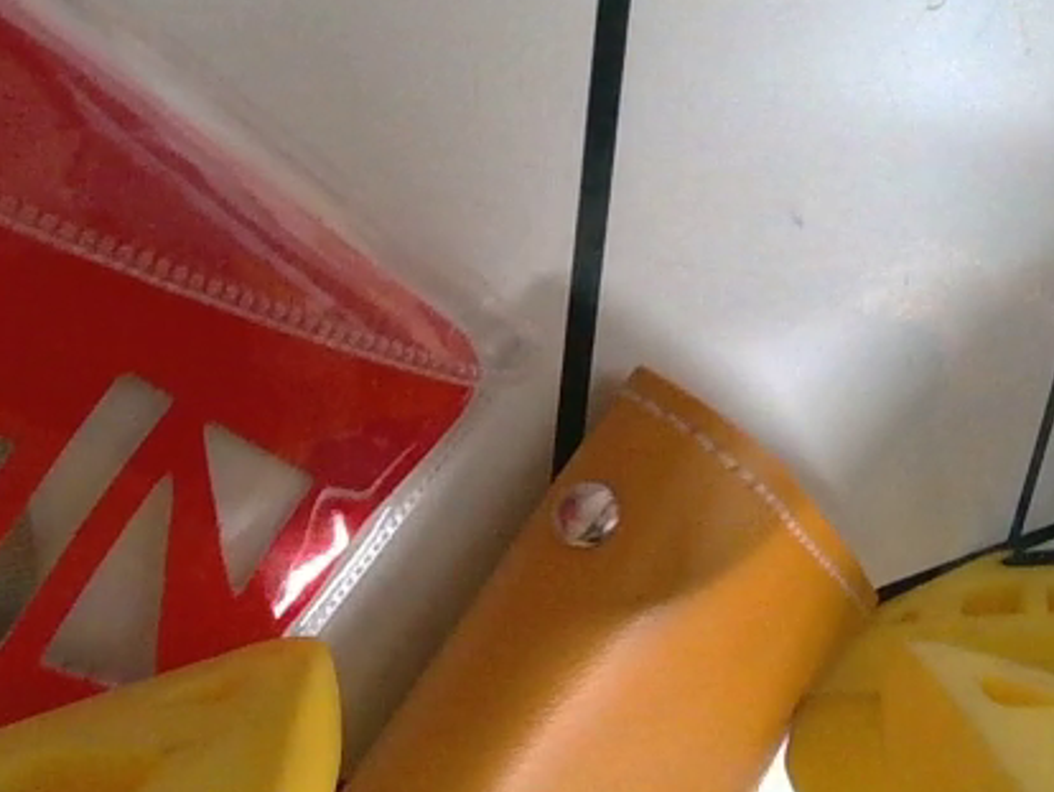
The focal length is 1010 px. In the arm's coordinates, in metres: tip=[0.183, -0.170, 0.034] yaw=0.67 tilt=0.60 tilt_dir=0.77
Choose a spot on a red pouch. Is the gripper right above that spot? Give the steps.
Red pouch: at (14, 345)
Where the gripper would land: (540, 618)
Gap right in the picture ≈ -0.040 m
Gap up in the picture ≈ 0.037 m
Picture right, in the arm's axes = (cos(yaw), sin(yaw)) = (cos(0.67), sin(0.67)) = (0.784, 0.621)
Picture up, in the arm's axes = (-sin(yaw), cos(yaw)) = (-0.621, 0.784)
Move = gap right × picture right + gap up × picture up = -0.040 × (0.784, 0.621) + 0.037 × (-0.621, 0.784) = (-0.054, 0.004) m
New position = tip + move = (0.183, -0.170) + (-0.054, 0.004) = (0.129, -0.166) m
Length of the move = √((-0.054)² + 0.004²) = 0.054 m
Lined up (within 0.02 m)? 0.054 ≥ 0.02, so no
